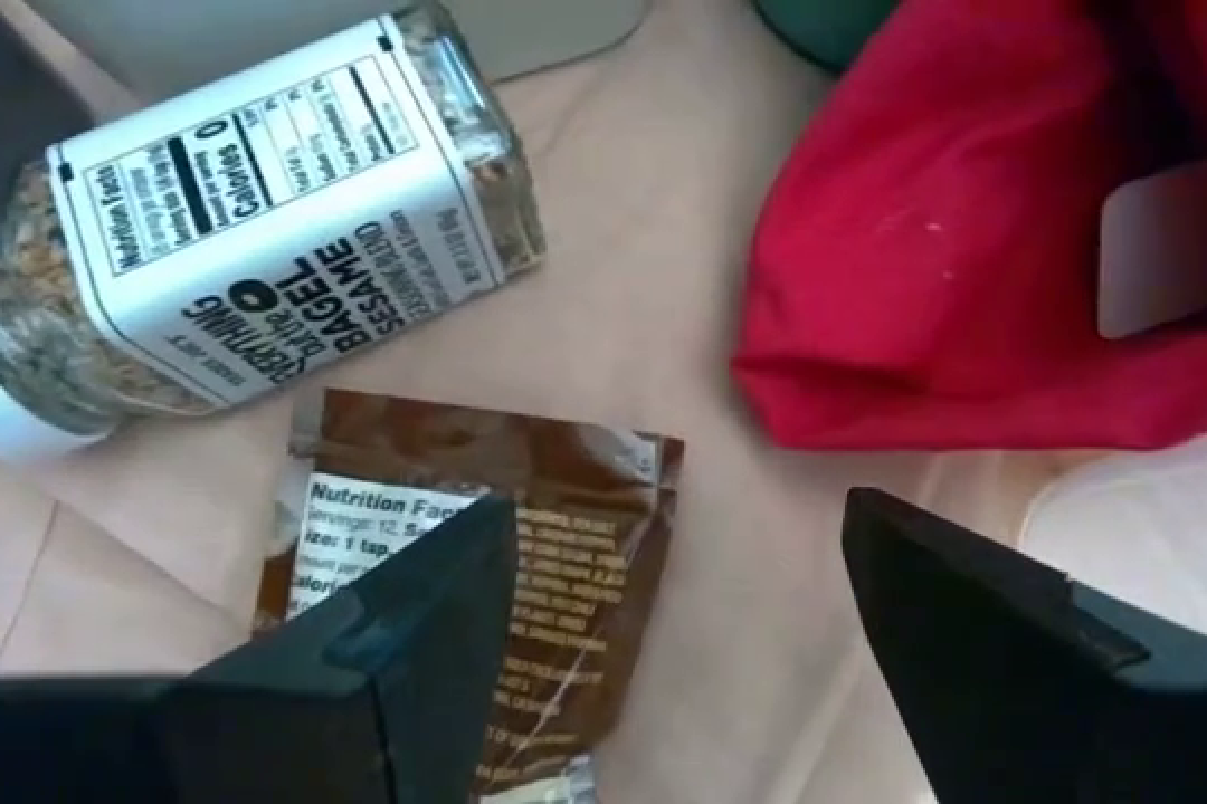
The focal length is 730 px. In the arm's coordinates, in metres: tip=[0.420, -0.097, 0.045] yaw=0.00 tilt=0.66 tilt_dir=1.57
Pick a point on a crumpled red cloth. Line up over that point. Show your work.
Crumpled red cloth: at (1060, 202)
Where the gripper would land: (666, 547)
Offset right in the picture ~ 0.076 m
Offset up in the picture ~ 0.064 m
Picture right, in the arm's axes = (cos(yaw), sin(yaw)) = (cos(0.00), sin(0.00)) = (1.000, 0.000)
Picture up, in the arm's axes = (-sin(yaw), cos(yaw)) = (0.000, 1.000)
Move = offset right * picture right + offset up * picture up = 0.076 * (1.000, 0.000) + 0.064 * (0.000, 1.000) = (0.076, 0.064) m
Goal = tip + move = (0.420, -0.097) + (0.076, 0.064) = (0.496, -0.033) m
Distance to move = sqrt(0.076**2 + 0.064**2) = 0.099 m
Lined up before the move (within 0.02 m)? 0.099 >= 0.02, so no
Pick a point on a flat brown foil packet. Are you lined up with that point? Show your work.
Flat brown foil packet: at (582, 579)
Where the gripper would land: (666, 547)
Offset right in the picture ~ -0.015 m
Offset up in the picture ~ -0.006 m
Picture right, in the arm's axes = (cos(yaw), sin(yaw)) = (cos(0.00), sin(0.00)) = (1.000, 0.000)
Picture up, in the arm's axes = (-sin(yaw), cos(yaw)) = (0.000, 1.000)
Move = offset right * picture right + offset up * picture up = -0.015 * (1.000, 0.000) + (-0.006) * (0.000, 1.000) = (-0.015, -0.006) m
Goal = tip + move = (0.420, -0.097) + (-0.015, -0.006) = (0.405, -0.103) m
Distance to move = sqrt((-0.015)**2 + (-0.006)**2) = 0.016 m
Lined up (within 0.02 m)? 0.016 < 0.02, so yes
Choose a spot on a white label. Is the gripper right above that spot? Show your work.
White label: at (233, 224)
Where the gripper would land: (666, 547)
Offset right in the picture ~ -0.072 m
Offset up in the picture ~ 0.049 m
Picture right, in the arm's axes = (cos(yaw), sin(yaw)) = (cos(0.00), sin(0.00)) = (1.000, 0.000)
Picture up, in the arm's axes = (-sin(yaw), cos(yaw)) = (0.000, 1.000)
Move = offset right * picture right + offset up * picture up = -0.072 * (1.000, 0.000) + 0.049 * (0.000, 1.000) = (-0.072, 0.049) m
Goal = tip + move = (0.420, -0.097) + (-0.072, 0.049) = (0.348, -0.048) m
Distance to move = sqrt((-0.072)**2 + 0.049**2) = 0.087 m
Lined up (within 0.02 m)? 0.087 >= 0.02, so no
